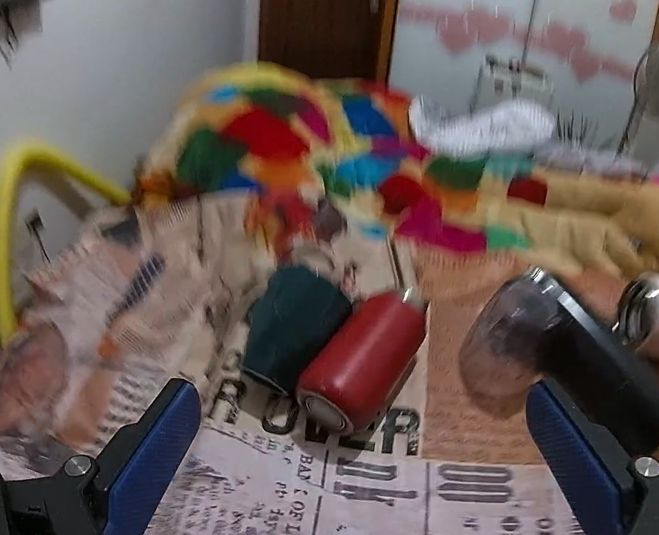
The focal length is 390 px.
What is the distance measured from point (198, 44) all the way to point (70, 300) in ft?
6.474

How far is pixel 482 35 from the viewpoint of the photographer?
5.532 ft

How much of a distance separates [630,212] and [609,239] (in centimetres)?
9.1

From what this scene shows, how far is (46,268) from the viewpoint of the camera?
49.4 centimetres

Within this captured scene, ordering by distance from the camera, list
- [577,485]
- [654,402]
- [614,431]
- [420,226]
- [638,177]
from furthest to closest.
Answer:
[638,177]
[420,226]
[614,431]
[654,402]
[577,485]

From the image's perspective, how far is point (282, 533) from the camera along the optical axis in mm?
214

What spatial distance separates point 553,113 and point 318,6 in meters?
1.680

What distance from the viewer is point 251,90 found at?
78.0 cm

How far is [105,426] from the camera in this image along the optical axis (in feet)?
1.101

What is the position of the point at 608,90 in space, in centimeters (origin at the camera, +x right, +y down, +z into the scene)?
(155.3, -102.0, 163.6)

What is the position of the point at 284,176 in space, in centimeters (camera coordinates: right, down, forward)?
(-7.4, -14.7, 62.6)

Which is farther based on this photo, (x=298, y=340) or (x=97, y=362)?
(x=97, y=362)

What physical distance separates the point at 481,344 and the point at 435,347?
5.3cm

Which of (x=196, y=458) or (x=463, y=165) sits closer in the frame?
(x=196, y=458)

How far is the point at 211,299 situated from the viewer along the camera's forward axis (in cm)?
52.7

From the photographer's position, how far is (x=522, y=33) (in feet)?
5.305

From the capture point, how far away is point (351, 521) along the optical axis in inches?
8.70
